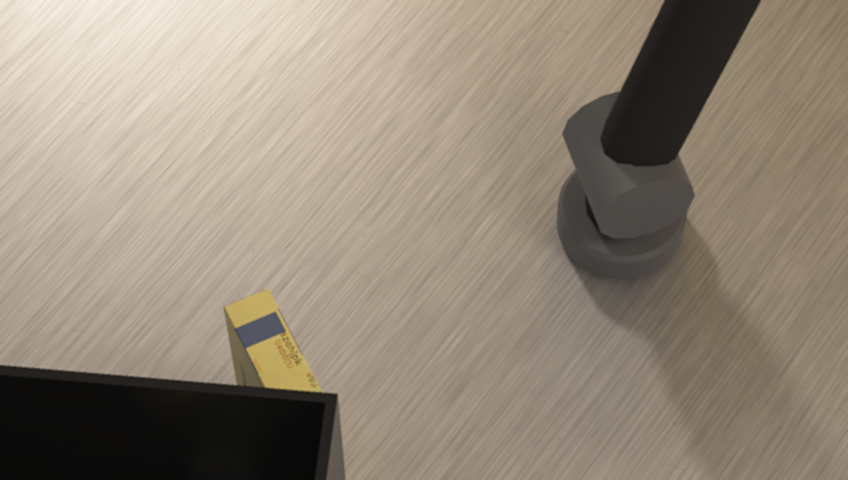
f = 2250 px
(1) How far is pixel (835, 150) from pixel (685, 27)? Report lengths in m. Tell me briefly.
Solution: About 0.35 meters.
(2) Let me know the depth of pixel (492, 26). Report lengths in m. Tell me briefly.
Solution: Around 2.06 meters.
(3) Farther one, pixel (146, 84) or pixel (51, 459)? Tell me briefly.
Solution: That's pixel (146, 84).
